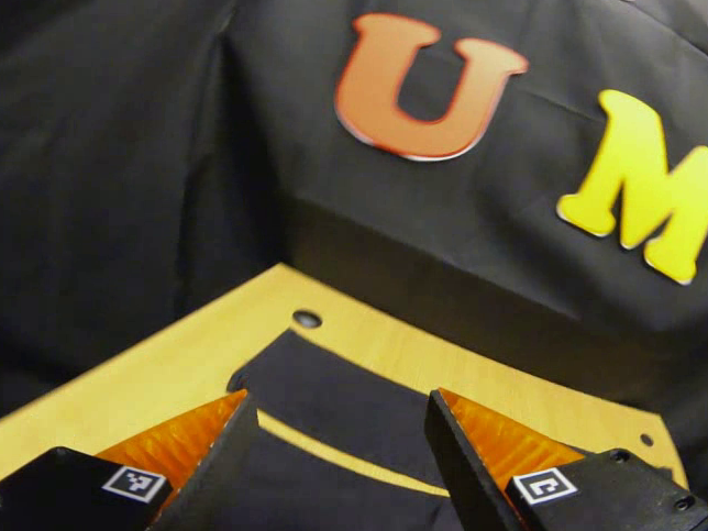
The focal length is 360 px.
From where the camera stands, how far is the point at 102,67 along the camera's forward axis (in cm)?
42.1

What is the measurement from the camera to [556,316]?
1.915 feet

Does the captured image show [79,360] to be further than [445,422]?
Yes

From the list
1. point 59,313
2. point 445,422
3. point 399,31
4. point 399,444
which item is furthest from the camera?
point 59,313

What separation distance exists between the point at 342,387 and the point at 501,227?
0.393m

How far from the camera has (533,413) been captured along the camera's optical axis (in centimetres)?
52.9

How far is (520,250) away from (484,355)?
0.277m

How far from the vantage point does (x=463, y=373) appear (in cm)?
61.0

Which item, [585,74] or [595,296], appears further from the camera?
[595,296]

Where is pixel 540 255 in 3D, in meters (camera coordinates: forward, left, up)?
(0.558, -0.328, 0.018)

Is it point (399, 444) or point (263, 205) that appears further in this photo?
point (263, 205)

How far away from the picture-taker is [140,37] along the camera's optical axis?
1.443 ft

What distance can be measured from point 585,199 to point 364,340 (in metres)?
0.481

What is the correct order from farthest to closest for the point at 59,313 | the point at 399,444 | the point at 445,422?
the point at 59,313, the point at 399,444, the point at 445,422

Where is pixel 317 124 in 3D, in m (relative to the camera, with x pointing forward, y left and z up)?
(0.598, 0.068, 0.294)

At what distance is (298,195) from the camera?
26.05 inches

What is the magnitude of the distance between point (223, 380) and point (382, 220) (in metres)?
0.404

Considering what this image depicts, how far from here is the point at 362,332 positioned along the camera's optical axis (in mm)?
633

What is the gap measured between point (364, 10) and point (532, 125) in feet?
1.296

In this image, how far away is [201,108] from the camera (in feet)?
2.115

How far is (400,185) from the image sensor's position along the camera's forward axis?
59.7cm

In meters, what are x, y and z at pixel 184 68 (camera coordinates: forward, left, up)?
(0.559, 0.352, 0.461)

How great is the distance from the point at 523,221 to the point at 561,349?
0.316m
